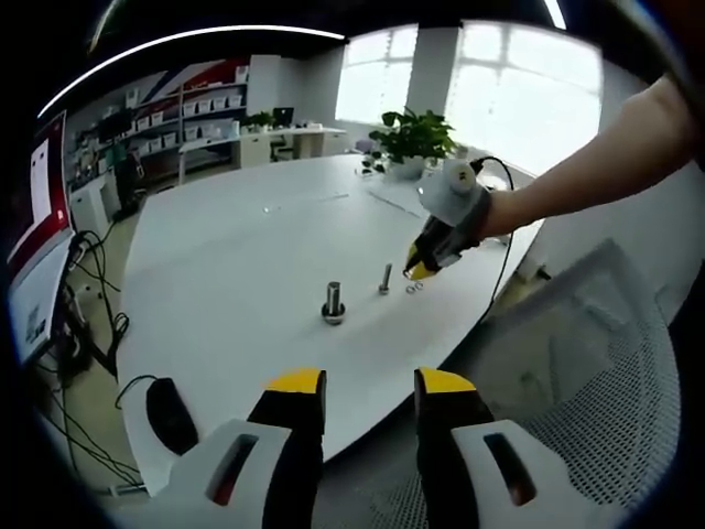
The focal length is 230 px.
Operator: Estimate the camera's range to the spot at pixel (241, 164). I need it in cm.
Robot: Approximately 260.7 centimetres.
Operator: Taking 110 centimetres as the threshold, is the spot at pixel (393, 254) beyond it from the camera? Return a boolean.
Robot: False
Operator: What's the distance between the spot at pixel (525, 169) and the spot at pixel (241, 164) (cm)?
Robot: 355.5 centimetres or so.
Operator: Farther one, the spot at pixel (525, 169) or the spot at pixel (474, 206)?
Robot: The spot at pixel (525, 169) is further.
Operator: How far apart are the spot at pixel (410, 254) and the spot at pixel (499, 432) in real space, point to point (cm)?
Robot: My estimate is 32.6 centimetres.
Operator: Distance, the spot at pixel (437, 338) to the spot at pixel (393, 254) (cm)?
Robot: I'd say 23.0 centimetres.
